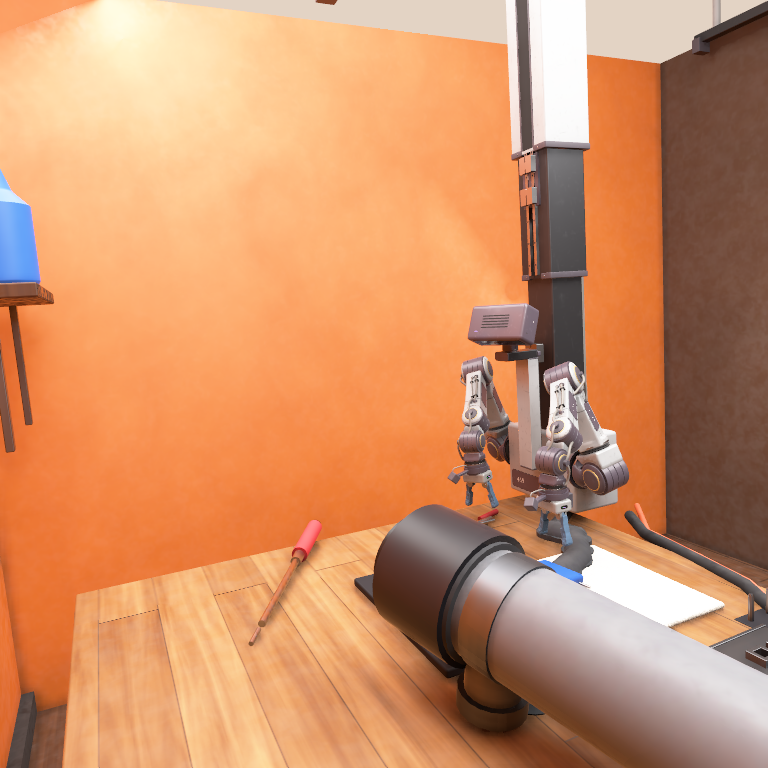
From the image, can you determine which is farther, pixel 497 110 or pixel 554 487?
pixel 497 110

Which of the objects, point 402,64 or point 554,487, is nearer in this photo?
point 554,487

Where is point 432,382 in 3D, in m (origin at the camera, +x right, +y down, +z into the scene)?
(0.214, -0.007, 2.782)

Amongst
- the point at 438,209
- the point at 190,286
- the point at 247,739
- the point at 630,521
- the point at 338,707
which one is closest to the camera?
the point at 247,739

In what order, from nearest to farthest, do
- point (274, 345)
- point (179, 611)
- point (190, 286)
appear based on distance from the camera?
point (179, 611), point (190, 286), point (274, 345)

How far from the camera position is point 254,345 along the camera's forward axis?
244.4 centimetres

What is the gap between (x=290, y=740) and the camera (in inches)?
36.56

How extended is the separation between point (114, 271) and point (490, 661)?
191.4cm

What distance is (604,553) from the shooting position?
148.3 centimetres

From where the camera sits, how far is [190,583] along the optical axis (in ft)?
4.93

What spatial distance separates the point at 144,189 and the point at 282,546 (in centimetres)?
145.4

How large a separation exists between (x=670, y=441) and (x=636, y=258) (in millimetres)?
990

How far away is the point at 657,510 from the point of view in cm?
342.4

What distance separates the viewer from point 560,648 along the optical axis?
772 mm

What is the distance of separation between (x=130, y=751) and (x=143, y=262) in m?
1.72

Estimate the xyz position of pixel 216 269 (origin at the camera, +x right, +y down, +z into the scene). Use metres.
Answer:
(-0.627, -0.428, 2.361)

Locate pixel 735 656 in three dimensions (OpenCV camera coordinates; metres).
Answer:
(0.583, 0.452, 1.047)

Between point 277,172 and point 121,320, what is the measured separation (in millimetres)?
807

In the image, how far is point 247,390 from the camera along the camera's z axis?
244.8cm

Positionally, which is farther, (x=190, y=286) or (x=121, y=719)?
(x=190, y=286)

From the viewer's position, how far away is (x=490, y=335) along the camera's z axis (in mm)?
1693

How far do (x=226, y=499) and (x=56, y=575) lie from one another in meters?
0.63

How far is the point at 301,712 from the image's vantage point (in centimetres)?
99.2
